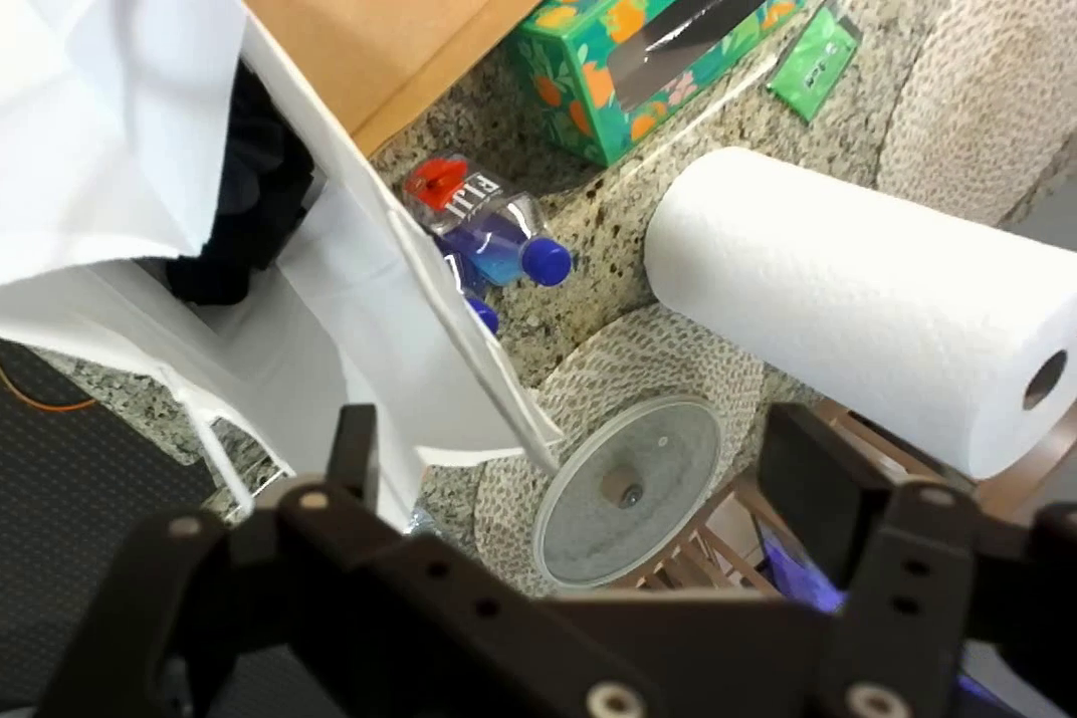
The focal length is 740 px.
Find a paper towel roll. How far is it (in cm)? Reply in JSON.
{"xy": [904, 304], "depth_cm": 45.8}
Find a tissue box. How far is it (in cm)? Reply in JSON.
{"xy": [615, 58], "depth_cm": 55.3}
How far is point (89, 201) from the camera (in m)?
0.224
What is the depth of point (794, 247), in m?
0.522
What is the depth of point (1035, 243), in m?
0.449
